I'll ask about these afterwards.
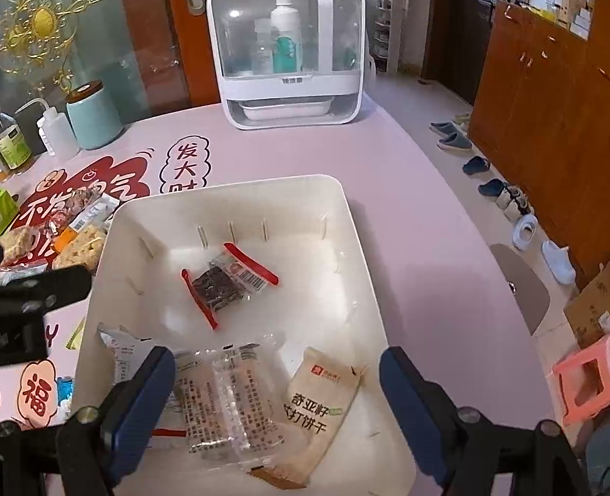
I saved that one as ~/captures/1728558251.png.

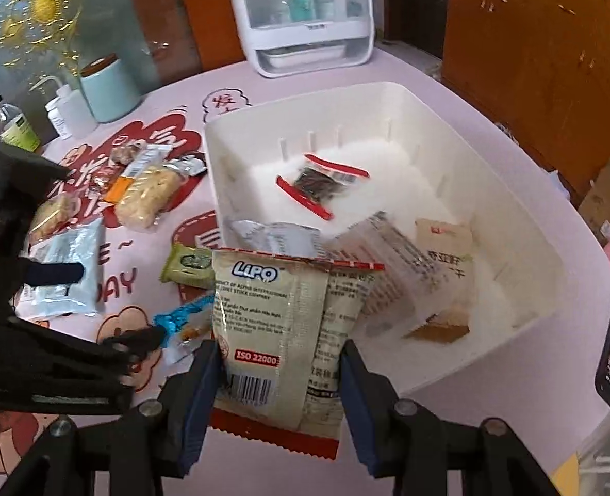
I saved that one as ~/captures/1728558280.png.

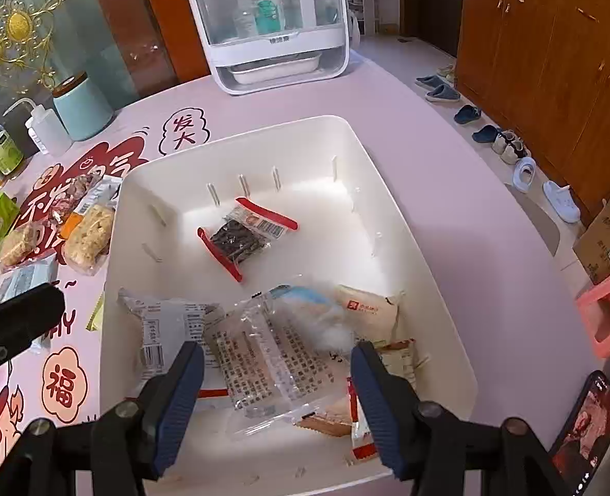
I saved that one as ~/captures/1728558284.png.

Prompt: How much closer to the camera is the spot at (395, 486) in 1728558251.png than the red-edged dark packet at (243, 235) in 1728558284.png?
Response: 14.8 centimetres.

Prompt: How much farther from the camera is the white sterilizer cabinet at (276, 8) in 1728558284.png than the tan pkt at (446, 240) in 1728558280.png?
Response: 13.0 centimetres.

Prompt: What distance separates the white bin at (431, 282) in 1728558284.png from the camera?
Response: 19.9 centimetres.

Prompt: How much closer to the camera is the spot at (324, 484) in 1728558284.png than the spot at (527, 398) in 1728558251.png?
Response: 10.8 centimetres.

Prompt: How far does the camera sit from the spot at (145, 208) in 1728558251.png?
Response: 31.5 centimetres.

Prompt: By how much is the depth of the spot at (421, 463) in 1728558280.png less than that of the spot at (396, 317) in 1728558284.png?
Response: 20.4 centimetres.

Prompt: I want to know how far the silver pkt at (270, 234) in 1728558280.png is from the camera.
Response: 23.0 centimetres.

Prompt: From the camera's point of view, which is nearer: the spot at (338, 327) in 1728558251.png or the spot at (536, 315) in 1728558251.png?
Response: The spot at (338, 327) in 1728558251.png.

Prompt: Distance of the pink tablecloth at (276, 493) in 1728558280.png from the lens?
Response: 18.4 centimetres.

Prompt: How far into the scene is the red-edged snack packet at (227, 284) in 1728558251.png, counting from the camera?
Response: 32.4 centimetres.

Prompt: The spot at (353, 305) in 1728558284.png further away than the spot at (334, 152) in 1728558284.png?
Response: No.

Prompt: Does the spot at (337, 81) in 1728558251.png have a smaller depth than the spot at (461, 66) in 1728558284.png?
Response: Yes.

